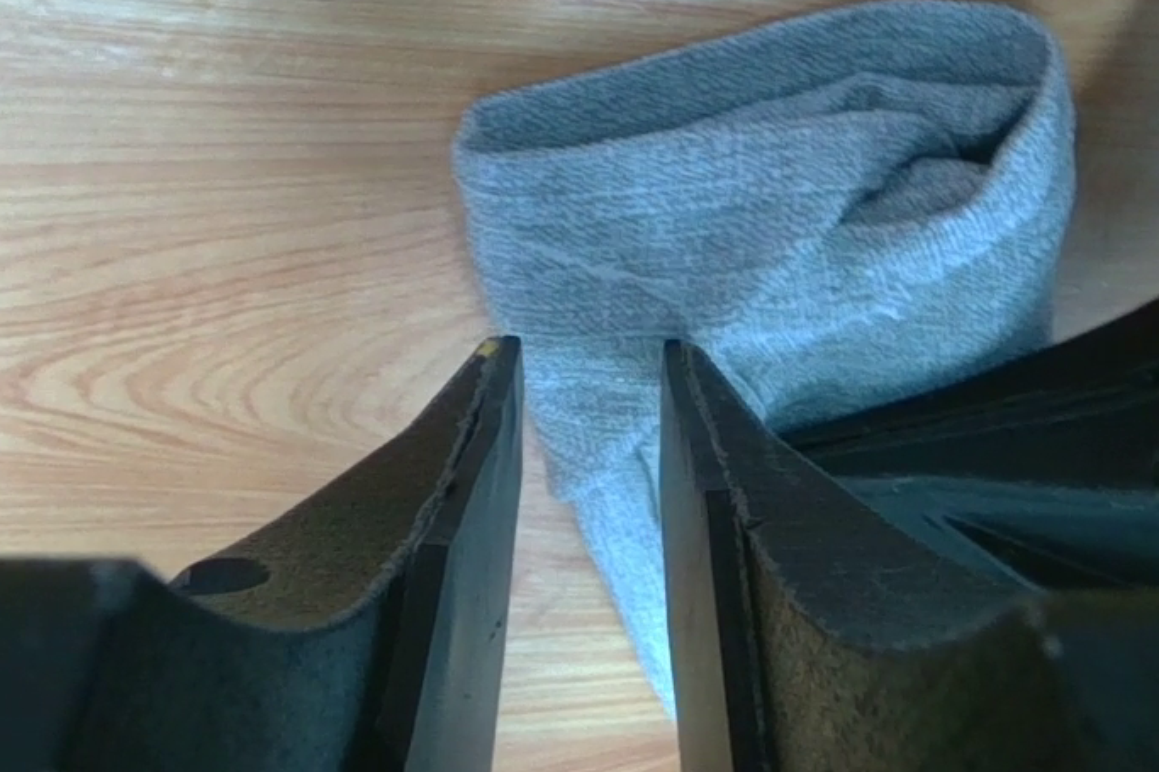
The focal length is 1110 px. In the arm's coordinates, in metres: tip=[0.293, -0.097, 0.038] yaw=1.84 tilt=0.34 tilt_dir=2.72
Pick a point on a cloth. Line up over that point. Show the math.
Cloth: pixel (774, 195)
Spot straight below the gripper: (572, 307)
Gap right in the image ≈ 0.026 m
Gap up in the image ≈ 0.020 m
Image right, in the arm's axes = (cos(yaw), sin(yaw)) = (cos(1.84), sin(1.84)) = (-0.266, 0.964)
Image up, in the arm's axes = (-sin(yaw), cos(yaw)) = (-0.964, -0.266)
Move = gap right * image right + gap up * image up = 0.026 * (-0.266, 0.964) + 0.020 * (-0.964, -0.266) = (-0.026, 0.020) m
Target = tip + move = (0.293, -0.097) + (-0.026, 0.020) = (0.267, -0.077) m
Length of the move = sqrt((-0.026)^2 + 0.020^2) = 0.033 m
Lined up before moving (within 0.02 m)? 0.033 >= 0.02, so no
